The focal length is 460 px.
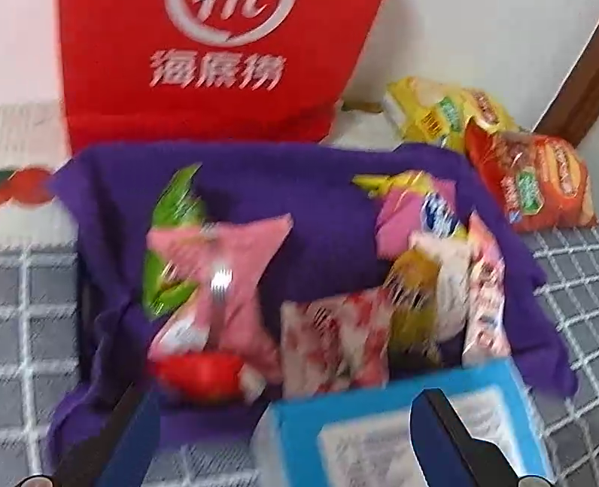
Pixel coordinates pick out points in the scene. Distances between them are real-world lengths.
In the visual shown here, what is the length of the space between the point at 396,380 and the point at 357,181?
0.171 metres

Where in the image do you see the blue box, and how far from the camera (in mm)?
[368, 476], 193 mm

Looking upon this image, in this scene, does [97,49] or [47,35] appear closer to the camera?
[97,49]

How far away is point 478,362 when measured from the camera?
30.6 cm

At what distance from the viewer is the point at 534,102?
2.117 feet

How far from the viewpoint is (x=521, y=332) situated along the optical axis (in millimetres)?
324

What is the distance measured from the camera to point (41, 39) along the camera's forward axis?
340 millimetres

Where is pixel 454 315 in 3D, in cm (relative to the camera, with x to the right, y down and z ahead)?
(11.2, 5.0, 31.6)

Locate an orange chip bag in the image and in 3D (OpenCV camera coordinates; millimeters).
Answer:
(541, 183), at (247, -65, 426)

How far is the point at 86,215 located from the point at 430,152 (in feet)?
0.995

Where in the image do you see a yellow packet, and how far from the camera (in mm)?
(443, 107), 449 mm

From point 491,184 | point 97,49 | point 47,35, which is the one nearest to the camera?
point 97,49

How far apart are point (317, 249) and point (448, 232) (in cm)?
10.1

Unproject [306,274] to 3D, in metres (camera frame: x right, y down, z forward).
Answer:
(0.005, 0.022, 0.328)

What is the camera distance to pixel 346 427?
0.672 ft

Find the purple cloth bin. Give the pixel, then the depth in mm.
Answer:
[293, 199], 365 mm

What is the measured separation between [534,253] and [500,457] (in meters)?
0.397

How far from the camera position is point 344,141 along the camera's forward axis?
45.7 centimetres

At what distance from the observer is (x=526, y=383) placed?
31.6 centimetres

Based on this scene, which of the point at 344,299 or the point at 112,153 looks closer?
the point at 344,299

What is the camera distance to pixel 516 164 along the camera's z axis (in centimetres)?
41.3
